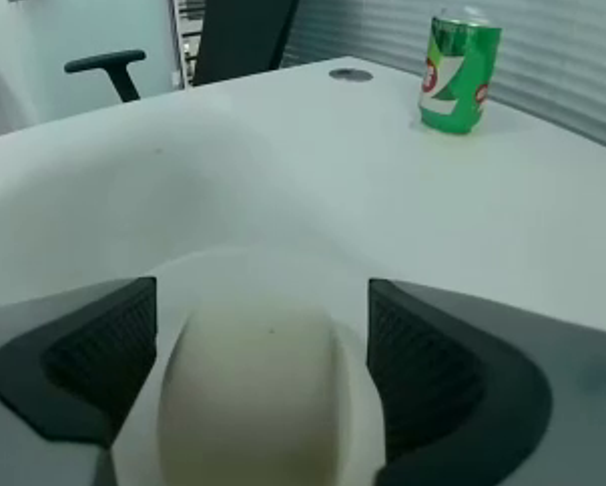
Operator: What is the distance between point 83,270 and point 442,237, measured point to point? In mm, please.
Robot: 219 mm
Operator: What's the difference between how far point 115,101 is and how far point 83,270 is from the camera? In mm, please.
Robot: 1318 mm
Operator: Point 253,131 — depth? In mm, please.
Robot: 277 mm
Operator: Find the depth of point 145,25. In mm, please.
Robot: 1288 mm
Operator: From where this photo was taken, how far away is point 442,237? In mm, please.
Robot: 190 mm
Operator: which one is more distant point 153,69 or point 368,139
Robot: point 153,69
